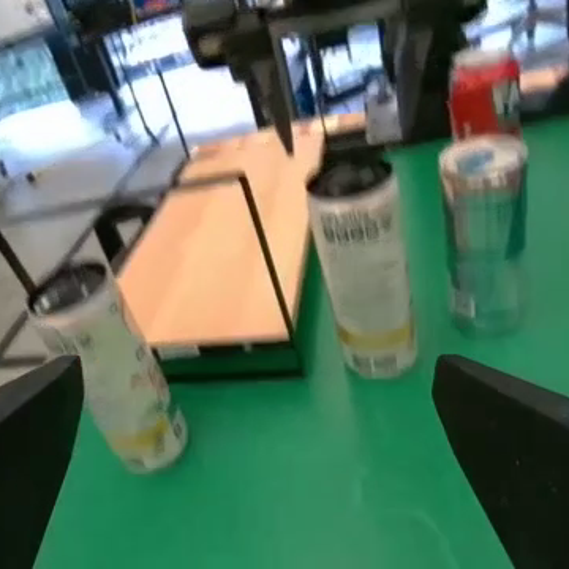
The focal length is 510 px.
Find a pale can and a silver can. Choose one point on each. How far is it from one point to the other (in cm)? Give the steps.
Pale can: pixel (356, 215), depth ≈ 31.0 cm
Silver can: pixel (482, 163), depth ≈ 32.8 cm
Gap in the image plane ≈ 9.5 cm
Depth gap = 32.8 - 31.0 = 1.8 cm
Total distance = √(gap in the image plane² + depth gap²) = √(9.5² + 1.8²) = 9.7 cm
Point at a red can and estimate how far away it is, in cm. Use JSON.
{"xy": [486, 68], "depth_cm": 49.6}
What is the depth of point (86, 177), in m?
3.10
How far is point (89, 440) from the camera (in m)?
0.42
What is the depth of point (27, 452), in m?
0.08
